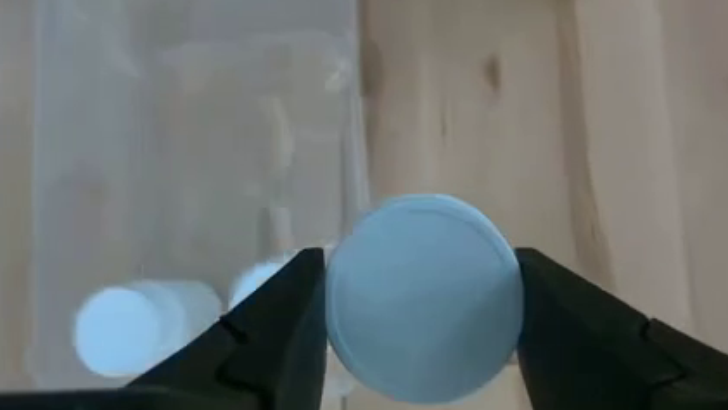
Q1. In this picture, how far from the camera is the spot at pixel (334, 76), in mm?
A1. 314 mm

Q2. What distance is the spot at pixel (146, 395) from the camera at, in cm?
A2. 3.8 cm

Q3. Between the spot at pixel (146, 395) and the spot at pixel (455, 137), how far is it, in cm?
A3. 27.7 cm

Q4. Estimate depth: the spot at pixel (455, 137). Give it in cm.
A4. 30.2 cm

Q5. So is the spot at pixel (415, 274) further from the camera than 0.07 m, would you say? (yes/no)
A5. yes

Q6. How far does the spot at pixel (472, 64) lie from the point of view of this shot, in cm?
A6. 30.8 cm

